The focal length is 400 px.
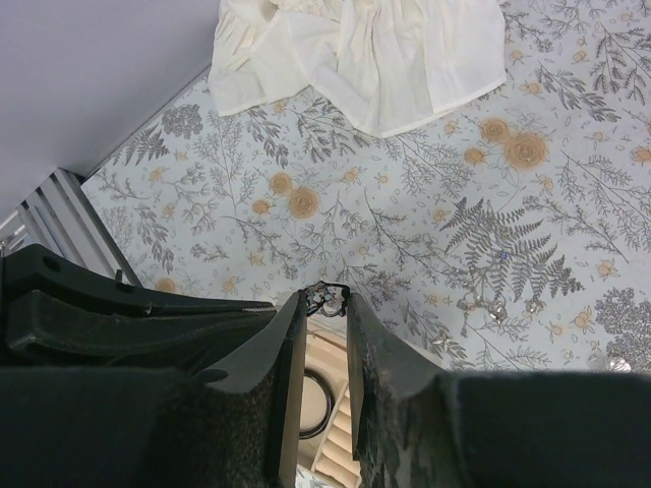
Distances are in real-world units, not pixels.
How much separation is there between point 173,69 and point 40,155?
0.22m

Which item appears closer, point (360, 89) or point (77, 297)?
point (77, 297)

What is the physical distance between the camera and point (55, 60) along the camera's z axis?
46.9 centimetres

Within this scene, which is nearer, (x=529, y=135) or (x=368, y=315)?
(x=368, y=315)

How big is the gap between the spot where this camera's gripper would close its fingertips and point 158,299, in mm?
90

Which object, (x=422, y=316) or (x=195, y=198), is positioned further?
(x=195, y=198)

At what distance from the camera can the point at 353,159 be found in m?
0.49

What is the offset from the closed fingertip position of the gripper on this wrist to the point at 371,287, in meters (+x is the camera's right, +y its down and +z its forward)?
(0.050, 0.026, 0.309)

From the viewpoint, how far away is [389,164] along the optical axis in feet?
1.57

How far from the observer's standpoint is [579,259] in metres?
0.42

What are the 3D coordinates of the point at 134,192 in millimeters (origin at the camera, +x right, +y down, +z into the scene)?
(-269, -78, 548)

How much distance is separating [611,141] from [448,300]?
0.820 ft

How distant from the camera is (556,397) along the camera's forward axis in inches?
1.29

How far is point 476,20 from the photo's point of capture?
45.7 cm

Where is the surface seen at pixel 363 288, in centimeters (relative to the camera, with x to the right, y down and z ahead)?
(4.0, 4.6, 46.0)

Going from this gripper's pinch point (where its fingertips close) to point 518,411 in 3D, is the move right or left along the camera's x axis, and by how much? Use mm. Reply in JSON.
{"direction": "right", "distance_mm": 16}

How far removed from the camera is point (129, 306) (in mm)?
176

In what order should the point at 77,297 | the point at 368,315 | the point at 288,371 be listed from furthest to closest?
the point at 77,297, the point at 368,315, the point at 288,371

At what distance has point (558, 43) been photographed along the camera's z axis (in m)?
0.46

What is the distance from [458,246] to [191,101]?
0.41 m

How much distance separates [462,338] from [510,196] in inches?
6.54

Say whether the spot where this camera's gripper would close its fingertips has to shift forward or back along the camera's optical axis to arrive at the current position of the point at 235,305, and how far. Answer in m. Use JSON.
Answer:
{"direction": "forward", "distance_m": 0.061}

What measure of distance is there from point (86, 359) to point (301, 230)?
1.151 ft

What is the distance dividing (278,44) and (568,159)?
1.228ft

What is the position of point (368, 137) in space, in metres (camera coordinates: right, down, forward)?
(0.049, -0.137, 0.491)

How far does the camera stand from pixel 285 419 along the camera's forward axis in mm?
70

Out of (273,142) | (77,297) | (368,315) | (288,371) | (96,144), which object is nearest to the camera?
(288,371)
